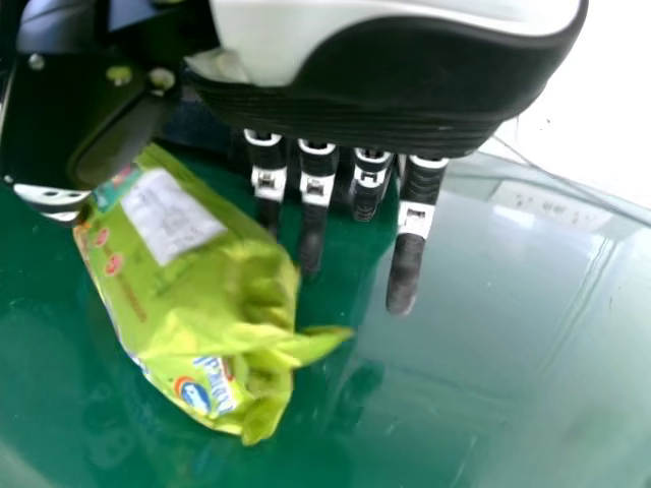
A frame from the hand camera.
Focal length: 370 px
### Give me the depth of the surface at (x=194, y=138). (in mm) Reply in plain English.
Close to 231 mm.

